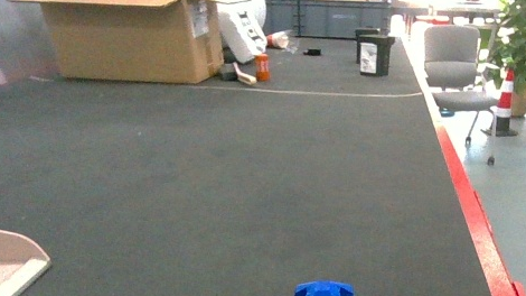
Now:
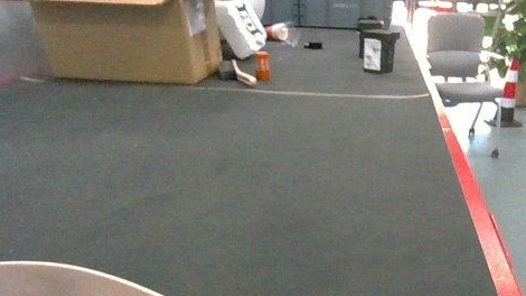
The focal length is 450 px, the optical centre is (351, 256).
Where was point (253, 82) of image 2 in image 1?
[253, 82]
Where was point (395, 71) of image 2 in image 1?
[391, 74]
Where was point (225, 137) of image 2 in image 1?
[225, 127]
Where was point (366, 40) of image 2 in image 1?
[362, 45]
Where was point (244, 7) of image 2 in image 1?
[246, 14]
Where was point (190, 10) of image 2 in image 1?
[194, 13]
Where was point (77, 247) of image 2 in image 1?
[85, 215]
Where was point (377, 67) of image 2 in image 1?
[373, 70]
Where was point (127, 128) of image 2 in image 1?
[131, 119]
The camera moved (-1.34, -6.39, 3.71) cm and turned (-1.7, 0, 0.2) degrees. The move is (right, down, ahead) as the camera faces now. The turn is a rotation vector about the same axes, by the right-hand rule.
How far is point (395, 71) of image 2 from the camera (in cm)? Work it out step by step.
In image 1: (391, 74)
Lens distortion: small
Corrected for the turn = (391, 74) rotated by (1.7, 0, -0.2) degrees = (391, 58)
Parallax in y = 58 − 71 = -13 px
Pixels from centre = 58 − 256 = -198 px
Depth = (focal length × move down − pixels from centre × move ahead) ÷ parallax = (450 × (-6.39) − (-198) × 3.71) ÷ (-13) = (-2875.5 − (-734.58)) ÷ (-13) = -2140.92 ÷ (-13) = 164.7 cm
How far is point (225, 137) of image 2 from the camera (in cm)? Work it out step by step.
In image 1: (225, 127)
Lens distortion: small
Corrected for the turn = (225, 127) rotated by (1.7, 0, -0.2) degrees = (223, 113)
Parallax in y = 113 − 137 = -24 px
Pixels from centre = 113 − 256 = -143 px
Depth = (focal length × move down − pixels from centre × move ahead) ÷ parallax = (450 × (-6.39) − (-143) × 3.71) ÷ (-24) = (-2875.5 − (-530.53)) ÷ (-24) = -2344.97 ÷ (-24) = 97.7 cm
